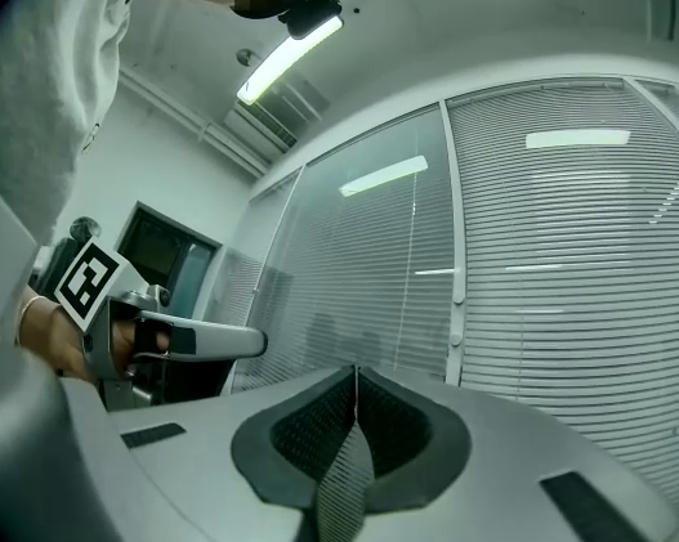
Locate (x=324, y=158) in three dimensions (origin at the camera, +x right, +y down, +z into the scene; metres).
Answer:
(-0.135, -0.902, 1.431)

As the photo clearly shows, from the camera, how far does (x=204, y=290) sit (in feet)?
7.37

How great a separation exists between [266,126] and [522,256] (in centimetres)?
296.5

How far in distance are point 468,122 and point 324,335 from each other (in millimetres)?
1182

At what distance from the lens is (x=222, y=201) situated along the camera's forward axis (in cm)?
234.3

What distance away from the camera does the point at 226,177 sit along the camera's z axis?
237.9 centimetres

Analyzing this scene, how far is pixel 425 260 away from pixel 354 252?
1.021ft

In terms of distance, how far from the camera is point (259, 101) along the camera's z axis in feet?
6.33

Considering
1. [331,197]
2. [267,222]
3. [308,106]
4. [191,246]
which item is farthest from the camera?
[191,246]

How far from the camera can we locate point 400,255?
67.3 cm

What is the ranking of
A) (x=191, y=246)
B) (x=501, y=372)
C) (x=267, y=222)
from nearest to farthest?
(x=501, y=372), (x=267, y=222), (x=191, y=246)

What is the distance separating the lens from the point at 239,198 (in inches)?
98.75

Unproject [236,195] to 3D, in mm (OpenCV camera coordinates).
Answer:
(-1468, -1065, 2485)

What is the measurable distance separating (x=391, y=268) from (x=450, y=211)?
11.61 inches

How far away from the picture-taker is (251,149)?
7.970ft

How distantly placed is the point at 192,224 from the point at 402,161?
2.47 metres

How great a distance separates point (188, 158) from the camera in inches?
78.54

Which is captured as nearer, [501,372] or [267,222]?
[501,372]

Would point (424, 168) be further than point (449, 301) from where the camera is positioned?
Yes

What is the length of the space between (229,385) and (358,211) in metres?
1.28

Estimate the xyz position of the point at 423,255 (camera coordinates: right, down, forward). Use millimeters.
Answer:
(282, -52, 615)

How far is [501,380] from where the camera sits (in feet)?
1.11

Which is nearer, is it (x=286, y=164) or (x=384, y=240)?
(x=384, y=240)
